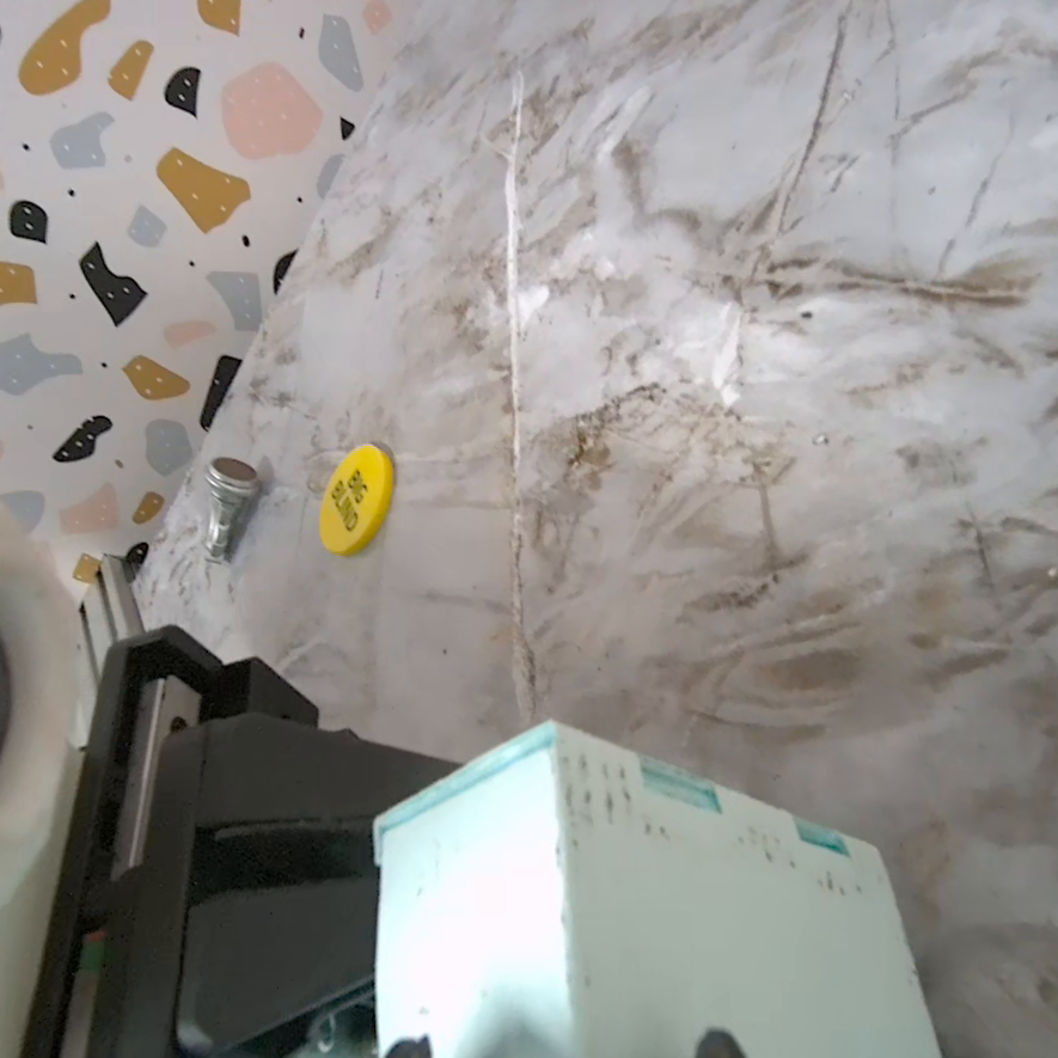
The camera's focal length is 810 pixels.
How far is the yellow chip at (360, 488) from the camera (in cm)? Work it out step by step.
Actual size ≈ 4.9 cm
Opposite edges: (336, 552), (376, 446)
Size in the image = √((376 − 336)² + (552 − 446)²) = 113 px
Depth = focal length × actual size ÷ size in the image = 810 × 4.9 ÷ 113 = 35.1 cm
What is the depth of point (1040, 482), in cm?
18.0
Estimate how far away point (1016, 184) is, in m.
0.202
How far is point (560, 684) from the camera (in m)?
0.261
